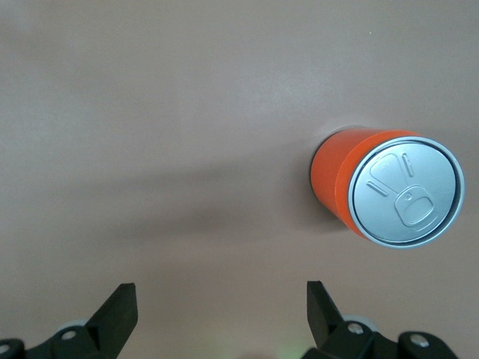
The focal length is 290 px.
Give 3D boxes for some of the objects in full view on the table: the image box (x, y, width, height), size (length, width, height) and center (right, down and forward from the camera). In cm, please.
orange soda can: [311, 128, 154, 120], [17.6, 16.1, 20.5], [23.1, -0.2, 50.6] cm

